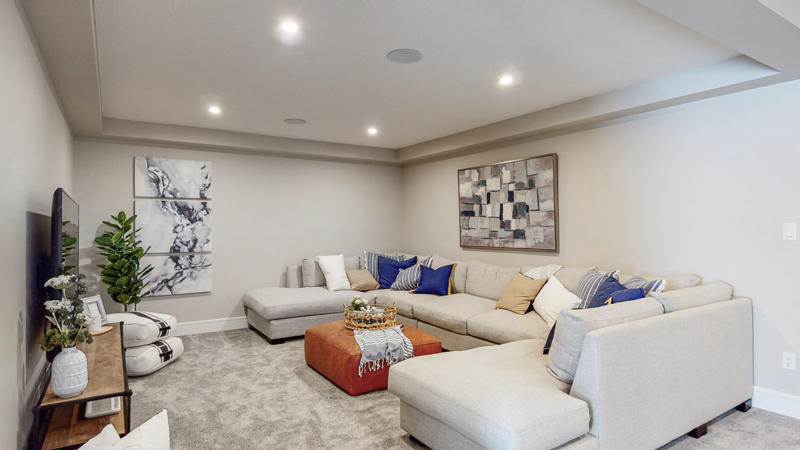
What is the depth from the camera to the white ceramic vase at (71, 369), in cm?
196.0
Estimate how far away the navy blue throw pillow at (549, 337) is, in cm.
281.2
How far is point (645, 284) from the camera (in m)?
3.342
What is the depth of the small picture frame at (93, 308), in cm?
362.1
